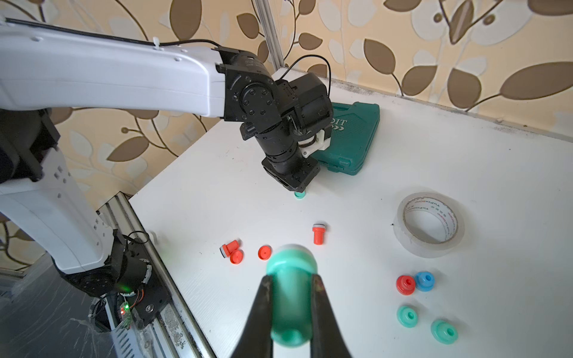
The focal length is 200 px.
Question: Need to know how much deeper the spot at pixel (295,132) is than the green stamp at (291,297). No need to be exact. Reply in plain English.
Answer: Approximately 9 in.

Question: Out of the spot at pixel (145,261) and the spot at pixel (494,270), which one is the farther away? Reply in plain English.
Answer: The spot at pixel (145,261) is further.

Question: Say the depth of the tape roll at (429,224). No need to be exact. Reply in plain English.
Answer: It's 15 in away.

